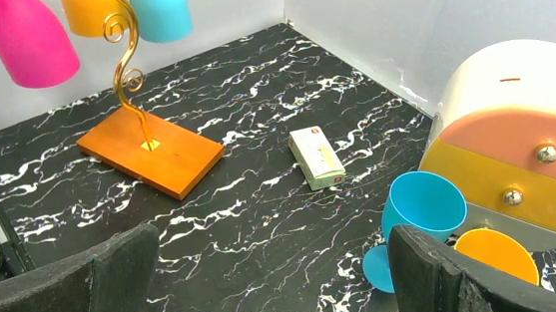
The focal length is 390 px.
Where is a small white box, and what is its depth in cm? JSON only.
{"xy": [316, 157], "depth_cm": 63.4}
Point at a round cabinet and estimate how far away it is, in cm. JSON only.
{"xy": [528, 143], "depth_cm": 43.3}
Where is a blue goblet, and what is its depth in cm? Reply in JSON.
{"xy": [422, 213], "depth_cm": 48.0}
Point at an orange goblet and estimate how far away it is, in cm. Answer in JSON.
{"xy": [493, 253], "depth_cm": 41.7}
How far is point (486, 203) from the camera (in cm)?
51.1
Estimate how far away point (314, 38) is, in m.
0.933
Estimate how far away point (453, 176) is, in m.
0.505
